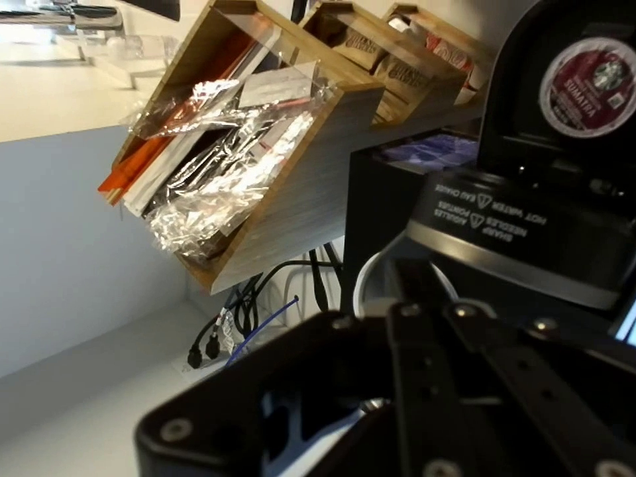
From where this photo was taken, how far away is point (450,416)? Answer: Point (450,416) sits about 8.1 cm away.
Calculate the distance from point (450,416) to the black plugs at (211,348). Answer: I'd say 92.6 cm.
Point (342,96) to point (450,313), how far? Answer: They're about 26.0 cm apart.
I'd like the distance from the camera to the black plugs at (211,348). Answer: Looks like 95.8 cm.
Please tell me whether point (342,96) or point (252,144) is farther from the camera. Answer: Point (252,144) sits farther back.
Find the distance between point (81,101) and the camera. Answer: It's roughly 89.6 cm from the lens.
